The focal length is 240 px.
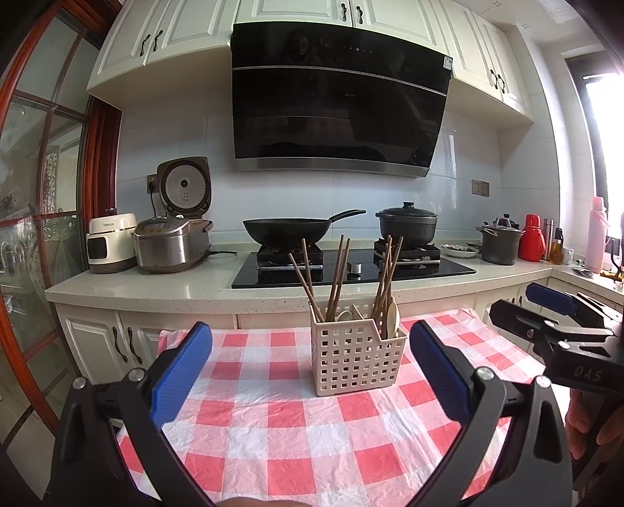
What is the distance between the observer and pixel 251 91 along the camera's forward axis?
72.3cm

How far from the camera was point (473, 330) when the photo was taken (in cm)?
50.5

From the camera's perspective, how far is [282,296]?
55.4 cm

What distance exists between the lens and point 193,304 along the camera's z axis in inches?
20.63

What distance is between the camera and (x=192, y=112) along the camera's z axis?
3.026ft

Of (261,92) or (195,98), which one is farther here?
(195,98)

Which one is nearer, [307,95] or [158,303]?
[158,303]

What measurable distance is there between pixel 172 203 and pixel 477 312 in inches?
51.26

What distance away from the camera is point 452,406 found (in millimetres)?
66

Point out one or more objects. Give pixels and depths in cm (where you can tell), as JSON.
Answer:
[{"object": "wok", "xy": [289, 230], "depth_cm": 72.2}, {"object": "red flask", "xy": [530, 244]}, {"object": "small white appliance", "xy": [111, 244], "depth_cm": 67.1}, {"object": "grey pot", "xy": [499, 246], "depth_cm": 78.3}, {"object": "black pot", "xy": [408, 224], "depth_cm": 78.8}, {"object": "counter", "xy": [156, 281], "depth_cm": 63.9}]

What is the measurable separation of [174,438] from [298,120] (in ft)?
3.303

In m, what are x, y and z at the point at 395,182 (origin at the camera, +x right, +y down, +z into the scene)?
(0.430, -0.376, 1.133)

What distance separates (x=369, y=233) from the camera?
1171mm

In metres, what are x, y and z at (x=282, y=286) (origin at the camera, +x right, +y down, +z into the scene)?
(-0.073, 0.077, 0.616)

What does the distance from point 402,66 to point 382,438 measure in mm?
1132

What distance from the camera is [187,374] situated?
0.282ft

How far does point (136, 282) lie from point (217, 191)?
0.582m

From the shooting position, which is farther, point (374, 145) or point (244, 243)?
point (244, 243)
